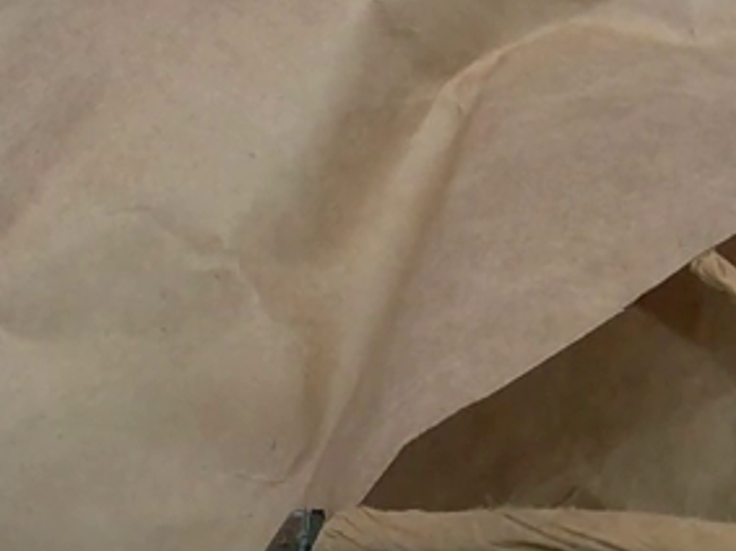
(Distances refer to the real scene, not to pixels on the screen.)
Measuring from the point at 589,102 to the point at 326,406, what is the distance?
71mm

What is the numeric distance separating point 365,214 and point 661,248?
0.066 metres

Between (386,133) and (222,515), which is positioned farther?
(386,133)

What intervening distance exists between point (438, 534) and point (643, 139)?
0.083m

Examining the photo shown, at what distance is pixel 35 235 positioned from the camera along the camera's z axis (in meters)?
0.206

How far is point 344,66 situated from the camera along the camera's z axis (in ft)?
0.674

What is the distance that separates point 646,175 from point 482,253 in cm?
2.9

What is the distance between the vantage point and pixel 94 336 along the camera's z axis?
196 millimetres

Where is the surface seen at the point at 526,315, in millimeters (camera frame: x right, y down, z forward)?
(22, 6, 141)

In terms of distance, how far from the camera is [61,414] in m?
0.191

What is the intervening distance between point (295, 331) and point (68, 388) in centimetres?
4.5

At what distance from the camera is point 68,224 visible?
205mm

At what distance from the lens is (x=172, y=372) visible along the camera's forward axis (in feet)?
0.626

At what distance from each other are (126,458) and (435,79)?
0.310 ft

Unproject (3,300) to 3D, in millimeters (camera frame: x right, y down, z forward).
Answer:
(-71, 5, 201)

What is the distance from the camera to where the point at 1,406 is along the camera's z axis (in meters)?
0.193

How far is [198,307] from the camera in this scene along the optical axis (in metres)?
0.194

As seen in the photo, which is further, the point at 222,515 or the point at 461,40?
the point at 461,40

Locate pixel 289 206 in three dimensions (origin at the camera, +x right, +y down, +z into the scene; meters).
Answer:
(-0.015, -0.013, 0.198)

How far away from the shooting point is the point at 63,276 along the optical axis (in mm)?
201
